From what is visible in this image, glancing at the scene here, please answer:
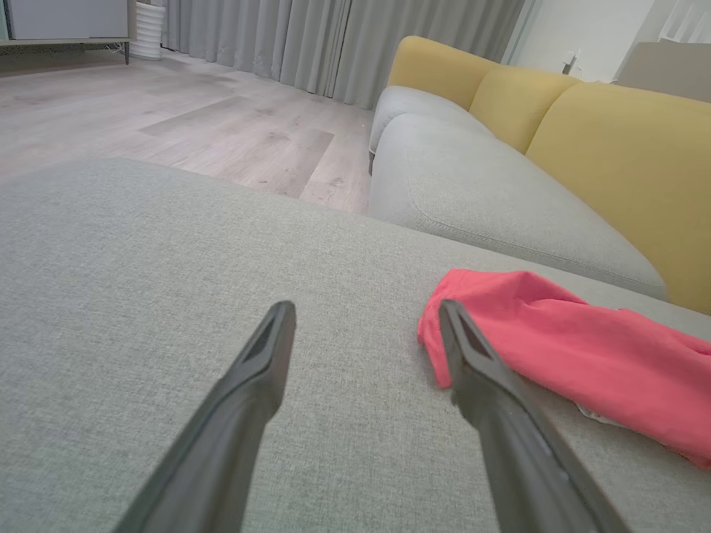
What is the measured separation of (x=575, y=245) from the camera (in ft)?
2.130

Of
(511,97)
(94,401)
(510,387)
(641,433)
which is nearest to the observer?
(510,387)

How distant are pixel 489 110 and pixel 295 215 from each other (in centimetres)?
215.7

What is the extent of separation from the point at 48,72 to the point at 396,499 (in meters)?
2.582

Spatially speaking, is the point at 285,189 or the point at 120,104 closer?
the point at 285,189

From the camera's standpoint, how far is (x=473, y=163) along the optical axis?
88.3cm

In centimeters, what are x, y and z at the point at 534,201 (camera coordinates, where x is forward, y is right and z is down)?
(74.1, 36.9, -13.4)

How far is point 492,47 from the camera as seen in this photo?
318.0 cm

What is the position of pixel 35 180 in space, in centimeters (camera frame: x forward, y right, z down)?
(34.5, -30.5, -8.2)

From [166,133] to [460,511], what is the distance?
5.768ft

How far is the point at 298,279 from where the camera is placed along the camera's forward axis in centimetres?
28.6

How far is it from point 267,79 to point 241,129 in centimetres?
184.3

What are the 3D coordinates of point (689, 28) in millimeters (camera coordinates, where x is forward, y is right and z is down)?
(1412, 1373, -986)

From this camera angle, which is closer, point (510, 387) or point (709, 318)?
point (510, 387)

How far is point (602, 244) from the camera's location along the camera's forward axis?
67.6cm

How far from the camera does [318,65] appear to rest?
3332 millimetres

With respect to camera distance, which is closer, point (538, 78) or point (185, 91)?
point (538, 78)

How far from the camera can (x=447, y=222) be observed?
62.0cm

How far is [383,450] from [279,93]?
125.70 inches

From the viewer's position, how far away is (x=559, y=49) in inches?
85.81

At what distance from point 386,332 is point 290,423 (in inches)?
3.83

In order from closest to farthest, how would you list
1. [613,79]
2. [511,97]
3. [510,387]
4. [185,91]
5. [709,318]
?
[510,387]
[709,318]
[613,79]
[511,97]
[185,91]

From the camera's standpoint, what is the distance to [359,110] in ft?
10.734
